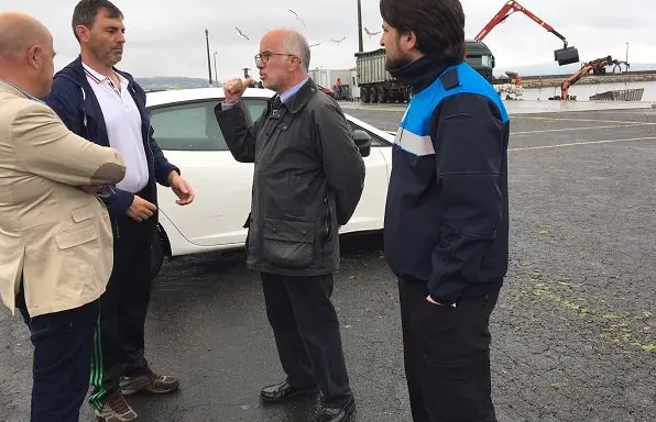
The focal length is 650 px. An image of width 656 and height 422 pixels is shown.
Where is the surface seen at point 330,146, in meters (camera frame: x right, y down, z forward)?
(0.01, -0.28, 2.89)

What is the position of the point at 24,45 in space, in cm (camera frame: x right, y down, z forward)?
(-104, -57, 228)

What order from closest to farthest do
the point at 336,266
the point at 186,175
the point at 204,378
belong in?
1. the point at 336,266
2. the point at 204,378
3. the point at 186,175

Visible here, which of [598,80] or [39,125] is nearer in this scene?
[39,125]

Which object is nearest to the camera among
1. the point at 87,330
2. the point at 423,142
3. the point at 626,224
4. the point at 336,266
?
the point at 423,142

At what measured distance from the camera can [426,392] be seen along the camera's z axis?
235 cm

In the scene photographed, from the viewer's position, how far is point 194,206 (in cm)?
506

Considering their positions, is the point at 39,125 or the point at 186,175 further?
the point at 186,175

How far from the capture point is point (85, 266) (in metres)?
2.45

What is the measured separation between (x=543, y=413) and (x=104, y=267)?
2106 millimetres

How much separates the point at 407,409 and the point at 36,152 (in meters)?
2.05

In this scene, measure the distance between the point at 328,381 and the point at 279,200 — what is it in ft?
2.94

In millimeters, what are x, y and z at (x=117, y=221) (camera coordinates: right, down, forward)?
(-943, 47, 2965)

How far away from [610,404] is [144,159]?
255 cm

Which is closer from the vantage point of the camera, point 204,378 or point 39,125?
point 39,125

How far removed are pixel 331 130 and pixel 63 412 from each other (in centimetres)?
157

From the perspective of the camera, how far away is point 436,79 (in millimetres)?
2098

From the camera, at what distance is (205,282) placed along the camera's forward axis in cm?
533

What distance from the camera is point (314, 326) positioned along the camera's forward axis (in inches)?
121

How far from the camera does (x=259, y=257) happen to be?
3.09 metres

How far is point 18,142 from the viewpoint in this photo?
2193 millimetres

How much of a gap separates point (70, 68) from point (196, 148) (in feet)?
7.31

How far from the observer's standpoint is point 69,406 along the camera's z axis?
101 inches
